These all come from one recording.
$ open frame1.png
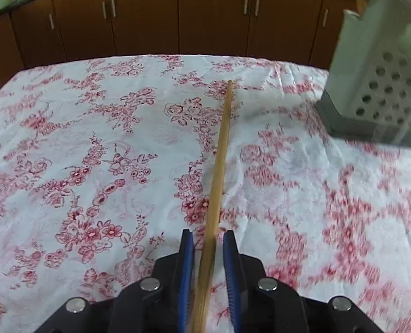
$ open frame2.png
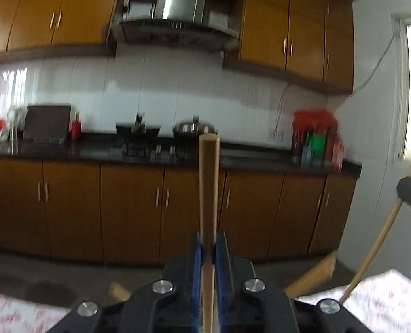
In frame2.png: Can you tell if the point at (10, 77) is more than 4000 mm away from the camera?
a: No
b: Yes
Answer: a
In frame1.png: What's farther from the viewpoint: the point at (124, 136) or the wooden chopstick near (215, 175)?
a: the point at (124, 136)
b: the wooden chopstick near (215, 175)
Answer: a
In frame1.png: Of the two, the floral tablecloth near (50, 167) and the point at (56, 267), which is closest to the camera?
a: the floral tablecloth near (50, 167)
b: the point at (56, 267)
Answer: b
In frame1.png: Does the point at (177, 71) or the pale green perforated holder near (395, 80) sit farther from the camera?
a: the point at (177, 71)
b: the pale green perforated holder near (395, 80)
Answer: a
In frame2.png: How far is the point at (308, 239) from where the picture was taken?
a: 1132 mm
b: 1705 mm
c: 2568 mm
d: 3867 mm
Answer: b
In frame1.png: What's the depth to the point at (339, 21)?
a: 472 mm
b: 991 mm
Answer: b
